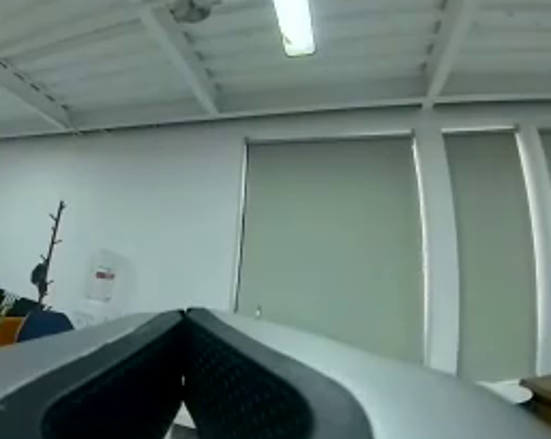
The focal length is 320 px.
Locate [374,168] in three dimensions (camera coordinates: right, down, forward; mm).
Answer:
(869, -426, 2880)

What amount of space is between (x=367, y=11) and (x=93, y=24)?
6.275 ft

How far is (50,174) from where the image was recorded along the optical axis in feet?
10.478

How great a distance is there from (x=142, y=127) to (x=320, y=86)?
6.237ft

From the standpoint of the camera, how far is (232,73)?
2.521 m

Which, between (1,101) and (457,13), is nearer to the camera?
(457,13)

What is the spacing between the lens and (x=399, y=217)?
9.091ft

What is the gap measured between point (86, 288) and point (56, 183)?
144.8 cm

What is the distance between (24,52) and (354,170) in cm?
309.2

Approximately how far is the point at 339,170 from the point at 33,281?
2861mm

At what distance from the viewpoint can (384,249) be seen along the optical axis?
2740mm

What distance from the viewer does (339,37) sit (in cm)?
212.1

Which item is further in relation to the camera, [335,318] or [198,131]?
[198,131]

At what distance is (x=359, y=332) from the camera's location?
2635 millimetres

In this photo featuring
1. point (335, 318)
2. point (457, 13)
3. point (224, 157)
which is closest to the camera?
point (457, 13)

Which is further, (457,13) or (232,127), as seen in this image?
(232,127)

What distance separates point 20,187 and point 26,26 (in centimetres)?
233.9

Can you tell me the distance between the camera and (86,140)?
3226 mm

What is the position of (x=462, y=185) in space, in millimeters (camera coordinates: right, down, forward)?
(1580, -234, 2714)

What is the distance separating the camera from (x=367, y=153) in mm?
2914

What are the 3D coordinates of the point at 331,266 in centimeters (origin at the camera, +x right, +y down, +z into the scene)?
(45.6, 38.6, 276.6)

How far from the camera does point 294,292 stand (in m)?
2.767

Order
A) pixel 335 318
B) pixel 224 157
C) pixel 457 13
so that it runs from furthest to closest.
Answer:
pixel 224 157
pixel 335 318
pixel 457 13
